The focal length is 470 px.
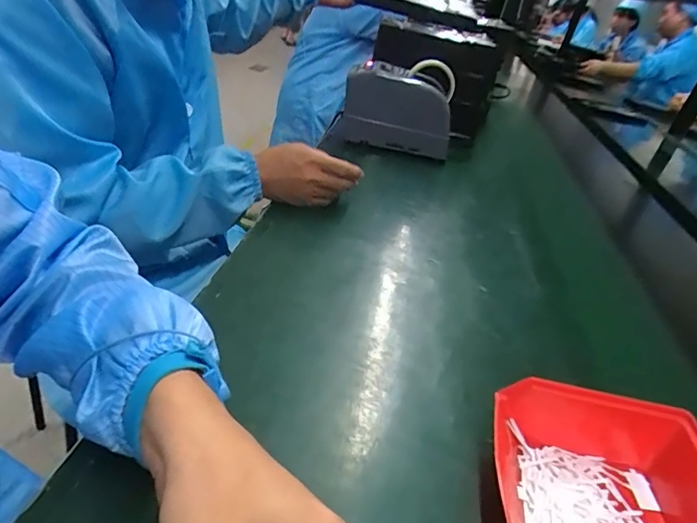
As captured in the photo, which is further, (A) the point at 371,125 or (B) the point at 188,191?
(A) the point at 371,125

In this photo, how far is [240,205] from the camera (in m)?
0.62

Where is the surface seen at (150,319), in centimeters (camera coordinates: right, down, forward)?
(-11.7, 3.4, 28.1)

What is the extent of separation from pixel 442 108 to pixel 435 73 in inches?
3.07

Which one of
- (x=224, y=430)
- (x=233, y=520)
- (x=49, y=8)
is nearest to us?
(x=233, y=520)

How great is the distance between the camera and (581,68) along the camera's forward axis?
2.29 meters

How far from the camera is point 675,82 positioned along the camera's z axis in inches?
83.82

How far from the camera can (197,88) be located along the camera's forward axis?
0.70 m

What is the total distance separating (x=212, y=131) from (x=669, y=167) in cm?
160.2

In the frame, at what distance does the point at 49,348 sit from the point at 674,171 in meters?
1.96

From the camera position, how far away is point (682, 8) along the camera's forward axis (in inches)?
61.30

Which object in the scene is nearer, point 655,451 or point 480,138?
point 655,451

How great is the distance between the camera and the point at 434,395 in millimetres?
406

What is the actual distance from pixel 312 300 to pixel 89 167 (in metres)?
0.29

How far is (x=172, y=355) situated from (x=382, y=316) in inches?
9.82

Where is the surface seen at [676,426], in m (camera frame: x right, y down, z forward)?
(0.230, 0.116, 0.333)

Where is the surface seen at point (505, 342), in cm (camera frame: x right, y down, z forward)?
(15.5, 8.0, 46.7)

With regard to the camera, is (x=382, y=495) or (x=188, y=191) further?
(x=188, y=191)

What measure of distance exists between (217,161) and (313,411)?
1.148ft

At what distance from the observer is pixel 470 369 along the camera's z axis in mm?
433

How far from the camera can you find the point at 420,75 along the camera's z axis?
907mm

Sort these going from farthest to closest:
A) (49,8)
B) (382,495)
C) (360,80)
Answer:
(360,80)
(49,8)
(382,495)

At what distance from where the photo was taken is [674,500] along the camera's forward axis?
0.35 meters
